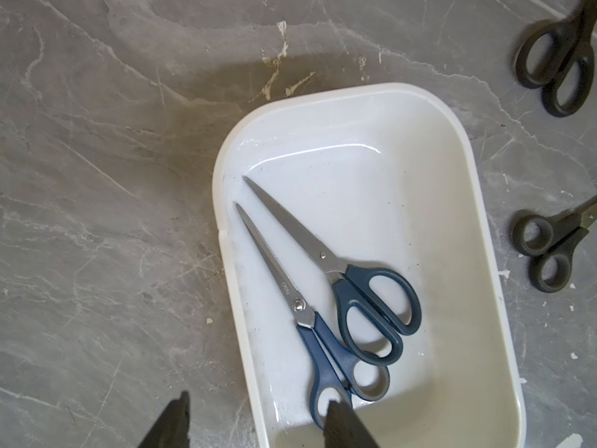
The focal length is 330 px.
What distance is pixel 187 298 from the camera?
229mm

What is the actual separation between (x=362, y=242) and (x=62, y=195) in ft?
0.73

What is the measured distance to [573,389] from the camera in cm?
31.1

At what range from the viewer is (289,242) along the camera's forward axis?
25.2cm

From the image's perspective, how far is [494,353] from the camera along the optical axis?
227 mm

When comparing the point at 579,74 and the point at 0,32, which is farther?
the point at 579,74

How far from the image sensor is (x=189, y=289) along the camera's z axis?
23.0cm

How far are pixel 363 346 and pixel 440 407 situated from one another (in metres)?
0.08

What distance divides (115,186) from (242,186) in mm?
92

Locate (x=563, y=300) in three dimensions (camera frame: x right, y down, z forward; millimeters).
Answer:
(223, 62, 315)

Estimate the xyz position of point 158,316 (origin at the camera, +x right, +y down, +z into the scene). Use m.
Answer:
(-0.101, 0.062, 0.223)

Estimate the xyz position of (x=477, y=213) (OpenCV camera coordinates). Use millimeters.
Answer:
(108, -6, 220)

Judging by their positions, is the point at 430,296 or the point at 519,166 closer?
the point at 430,296

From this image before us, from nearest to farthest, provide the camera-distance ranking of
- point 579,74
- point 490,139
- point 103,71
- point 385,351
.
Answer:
1. point 103,71
2. point 385,351
3. point 490,139
4. point 579,74

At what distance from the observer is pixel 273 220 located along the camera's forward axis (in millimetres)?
249

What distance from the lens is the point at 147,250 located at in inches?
8.82

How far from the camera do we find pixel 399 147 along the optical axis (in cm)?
26.8

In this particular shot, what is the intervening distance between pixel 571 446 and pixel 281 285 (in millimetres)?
281

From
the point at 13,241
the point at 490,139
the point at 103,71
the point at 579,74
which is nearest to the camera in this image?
the point at 13,241

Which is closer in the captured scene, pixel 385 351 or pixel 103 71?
pixel 103 71

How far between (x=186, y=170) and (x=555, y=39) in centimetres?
34.1

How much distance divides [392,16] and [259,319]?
0.26 metres

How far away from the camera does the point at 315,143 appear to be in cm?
25.5
